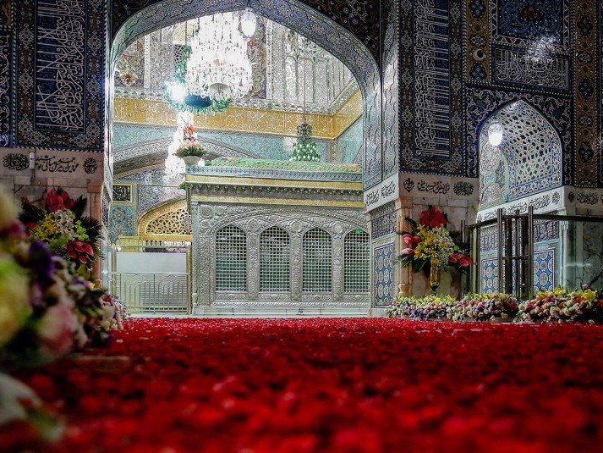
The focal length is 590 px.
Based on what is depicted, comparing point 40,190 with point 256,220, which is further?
point 256,220

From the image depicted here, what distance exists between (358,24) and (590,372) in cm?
701

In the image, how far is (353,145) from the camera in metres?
13.6

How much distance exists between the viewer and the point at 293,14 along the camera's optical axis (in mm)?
8008

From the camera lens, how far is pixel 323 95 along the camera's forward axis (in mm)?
14826

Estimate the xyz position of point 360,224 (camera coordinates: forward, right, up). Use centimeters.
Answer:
(1101, 110, 3)

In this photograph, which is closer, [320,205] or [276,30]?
[320,205]

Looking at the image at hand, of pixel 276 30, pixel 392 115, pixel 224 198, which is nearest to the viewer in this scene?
pixel 392 115

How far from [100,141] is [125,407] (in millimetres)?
5914

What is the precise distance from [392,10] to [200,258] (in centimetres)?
515

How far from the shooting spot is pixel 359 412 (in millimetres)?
1142

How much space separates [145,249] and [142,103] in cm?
340

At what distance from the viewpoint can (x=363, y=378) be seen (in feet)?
5.41

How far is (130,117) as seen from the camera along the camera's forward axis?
13577 millimetres

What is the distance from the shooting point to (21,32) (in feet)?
21.4

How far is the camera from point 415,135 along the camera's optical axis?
7468mm

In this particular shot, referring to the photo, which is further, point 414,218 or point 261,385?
point 414,218

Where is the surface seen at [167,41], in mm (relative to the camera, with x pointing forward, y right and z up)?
(14191, -3207, 4417)

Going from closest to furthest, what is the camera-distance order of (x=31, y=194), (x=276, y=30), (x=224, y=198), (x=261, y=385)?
(x=261, y=385) < (x=31, y=194) < (x=224, y=198) < (x=276, y=30)

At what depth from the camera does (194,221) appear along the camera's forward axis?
10476mm

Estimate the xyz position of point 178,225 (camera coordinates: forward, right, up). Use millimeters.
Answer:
(15160, -3124, 22)

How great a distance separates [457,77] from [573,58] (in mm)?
1749

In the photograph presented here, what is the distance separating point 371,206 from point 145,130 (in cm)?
726
